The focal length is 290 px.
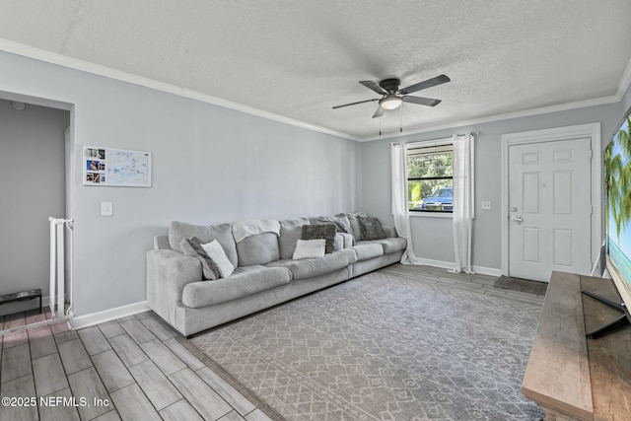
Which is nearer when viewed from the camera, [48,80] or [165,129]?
[48,80]

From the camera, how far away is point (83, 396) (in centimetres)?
181

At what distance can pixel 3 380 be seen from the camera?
1.96 m

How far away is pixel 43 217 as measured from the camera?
11.6 ft

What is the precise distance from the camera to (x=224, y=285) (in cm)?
269

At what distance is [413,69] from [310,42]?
111cm

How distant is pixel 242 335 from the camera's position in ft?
8.55

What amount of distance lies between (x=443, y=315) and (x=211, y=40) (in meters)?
3.36

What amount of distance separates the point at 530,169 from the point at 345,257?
3.00 metres

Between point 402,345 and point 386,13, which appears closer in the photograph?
point 386,13

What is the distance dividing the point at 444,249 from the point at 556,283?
3.07 meters

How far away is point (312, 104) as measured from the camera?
13.1 ft

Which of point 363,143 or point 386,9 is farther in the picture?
point 363,143

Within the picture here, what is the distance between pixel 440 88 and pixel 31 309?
537 cm

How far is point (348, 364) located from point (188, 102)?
3297 millimetres

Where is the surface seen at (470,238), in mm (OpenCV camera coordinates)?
(2514, 447, 4750)

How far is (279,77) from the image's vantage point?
3.10 meters

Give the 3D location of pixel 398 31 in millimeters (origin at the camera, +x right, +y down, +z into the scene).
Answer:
(638, -1374, 2246)

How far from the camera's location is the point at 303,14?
2.05 meters

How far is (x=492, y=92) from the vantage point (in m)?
3.52

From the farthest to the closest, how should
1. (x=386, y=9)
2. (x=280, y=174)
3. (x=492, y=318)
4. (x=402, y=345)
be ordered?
(x=280, y=174) → (x=492, y=318) → (x=402, y=345) → (x=386, y=9)

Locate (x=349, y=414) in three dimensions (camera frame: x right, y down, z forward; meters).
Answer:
(0.19, 1.16, 1.67)

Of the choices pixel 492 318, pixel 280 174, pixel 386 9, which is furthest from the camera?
pixel 280 174
